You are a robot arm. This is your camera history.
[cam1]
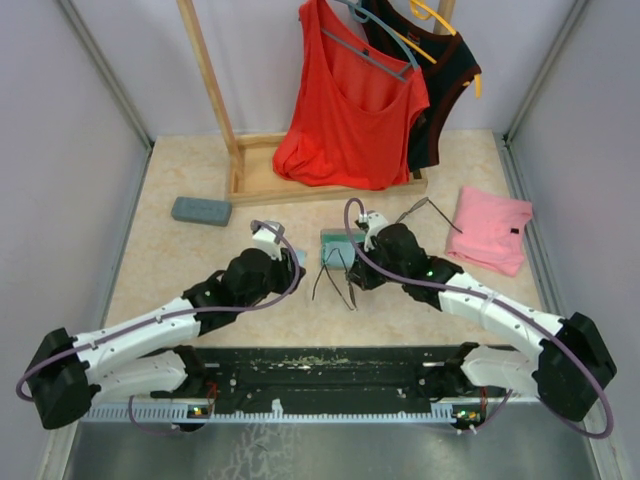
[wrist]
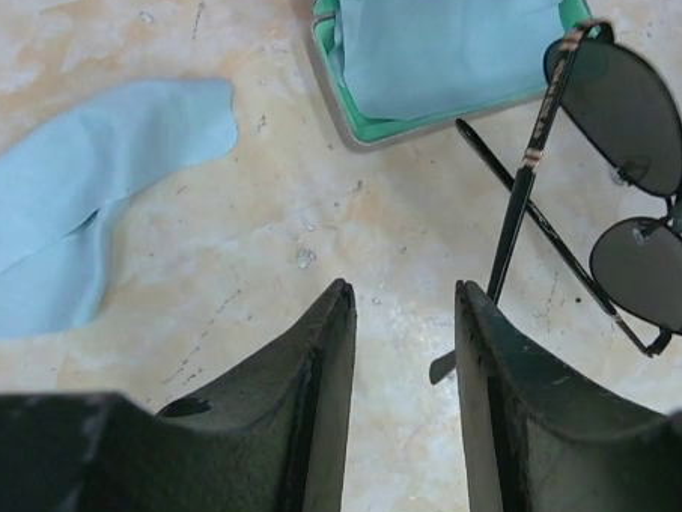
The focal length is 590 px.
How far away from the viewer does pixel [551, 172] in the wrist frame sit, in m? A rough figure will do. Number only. 0.31
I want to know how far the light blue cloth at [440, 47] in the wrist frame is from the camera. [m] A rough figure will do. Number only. 0.29
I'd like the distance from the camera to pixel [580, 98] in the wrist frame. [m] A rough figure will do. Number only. 0.18
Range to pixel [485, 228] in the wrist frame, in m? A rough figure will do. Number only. 0.30
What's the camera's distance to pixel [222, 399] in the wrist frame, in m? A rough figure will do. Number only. 0.08
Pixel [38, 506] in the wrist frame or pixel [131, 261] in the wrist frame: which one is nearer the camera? pixel [38, 506] in the wrist frame
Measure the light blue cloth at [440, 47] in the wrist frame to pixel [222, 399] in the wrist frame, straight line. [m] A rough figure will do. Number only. 0.26
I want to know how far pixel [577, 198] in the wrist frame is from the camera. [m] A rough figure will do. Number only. 0.31
